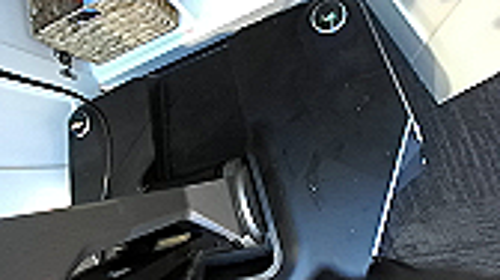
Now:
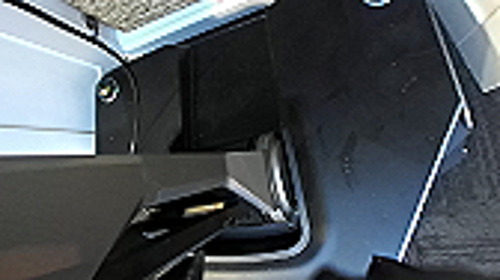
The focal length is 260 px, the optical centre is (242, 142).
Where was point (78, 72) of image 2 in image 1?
[52, 107]
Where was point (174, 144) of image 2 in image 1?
[146, 174]
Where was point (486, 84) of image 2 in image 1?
[439, 97]
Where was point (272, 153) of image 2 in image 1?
[238, 179]
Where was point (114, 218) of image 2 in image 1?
[49, 270]
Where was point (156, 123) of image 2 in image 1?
[129, 154]
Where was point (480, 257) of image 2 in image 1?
[455, 261]
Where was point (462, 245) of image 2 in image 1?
[439, 252]
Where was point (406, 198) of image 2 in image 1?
[370, 212]
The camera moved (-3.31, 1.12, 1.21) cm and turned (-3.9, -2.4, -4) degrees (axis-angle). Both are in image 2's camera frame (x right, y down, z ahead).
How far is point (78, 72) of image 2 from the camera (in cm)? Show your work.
Same point in image 1: (52, 107)
Lens distortion: small
Without the rotation = (52, 107) rotated by (3.9, 2.4, 4) degrees = (69, 77)
Parallax in x = 69 - 78 = -9 px, too small to triangulate
Estimated depth: about 66.0 cm
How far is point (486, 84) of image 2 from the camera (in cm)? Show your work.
Same point in image 1: (439, 97)
Lens distortion: small
Without the rotation = (439, 97) rotated by (3.9, 2.4, 4) degrees = (463, 92)
Parallax in x = 463 - 486 = -23 px
Pixels from centre = 463 - 242 = 221 px
Depth = (focal length * move right - pixels from centre * move ahead) / parallax = (260 * (-3.31) - 221 * 1.21) / (-23) = (-860.6 - 267.41) / (-23) = -1128.01 / (-23) = 49.0 cm
